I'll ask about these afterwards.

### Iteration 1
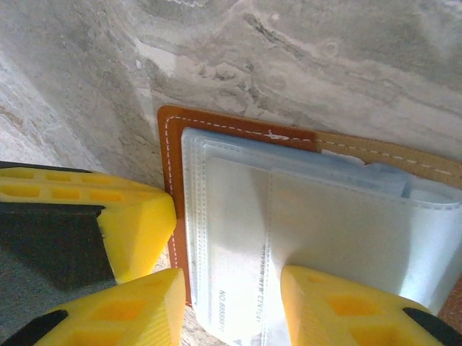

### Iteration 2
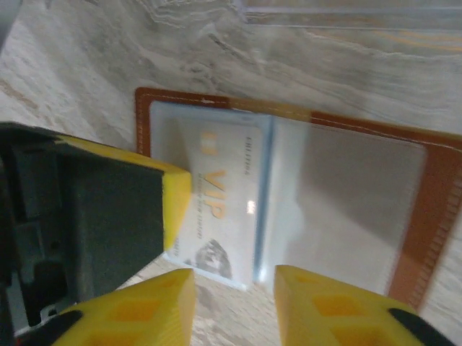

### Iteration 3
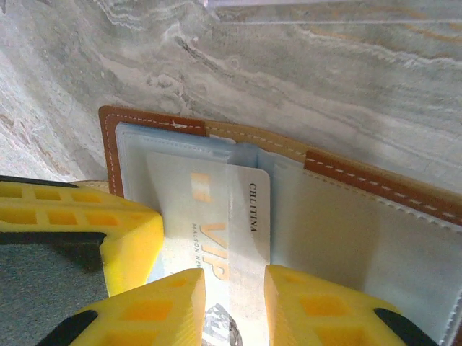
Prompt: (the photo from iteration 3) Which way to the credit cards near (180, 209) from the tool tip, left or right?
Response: left

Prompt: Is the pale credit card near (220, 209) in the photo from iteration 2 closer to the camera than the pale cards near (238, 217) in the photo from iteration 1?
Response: nope

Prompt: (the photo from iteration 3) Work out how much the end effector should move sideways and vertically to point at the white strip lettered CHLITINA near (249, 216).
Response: 0.5 cm to the right, 1.8 cm up

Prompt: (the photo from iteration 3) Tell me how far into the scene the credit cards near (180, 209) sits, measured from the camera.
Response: around 11.4 cm

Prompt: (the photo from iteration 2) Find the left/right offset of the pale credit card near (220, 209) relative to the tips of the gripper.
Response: 0.7 cm to the left

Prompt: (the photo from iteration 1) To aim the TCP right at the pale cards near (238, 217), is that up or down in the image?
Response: up

